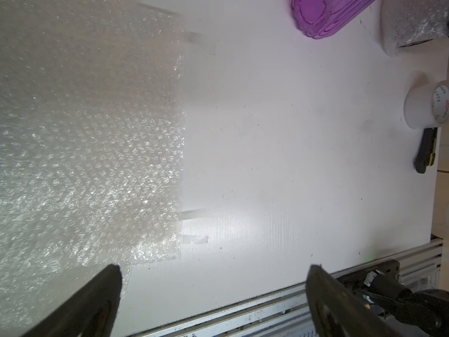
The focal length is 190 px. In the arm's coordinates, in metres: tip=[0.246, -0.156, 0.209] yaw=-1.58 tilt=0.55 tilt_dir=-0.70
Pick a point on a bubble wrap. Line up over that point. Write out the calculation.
Bubble wrap: at (64, 117)
Where the gripper would land: (166, 197)
Error right in the picture: about -0.117 m
Error up in the picture: about 0.100 m
Picture right, in the arm's axes = (cos(yaw), sin(yaw)) = (cos(-1.58), sin(-1.58)) = (-0.009, -1.000)
Picture up, in the arm's axes = (-sin(yaw), cos(yaw)) = (1.000, -0.009)
Move = error right * picture right + error up * picture up = -0.117 * (-0.009, -1.000) + 0.100 * (1.000, -0.009) = (0.101, 0.116) m
Target = tip + move = (0.246, -0.156) + (0.101, 0.116) = (0.347, -0.040) m
Length of the move = sqrt(0.101^2 + 0.116^2) = 0.154 m
Lined up before moving (within 0.02 m)? 0.154 >= 0.02, so no
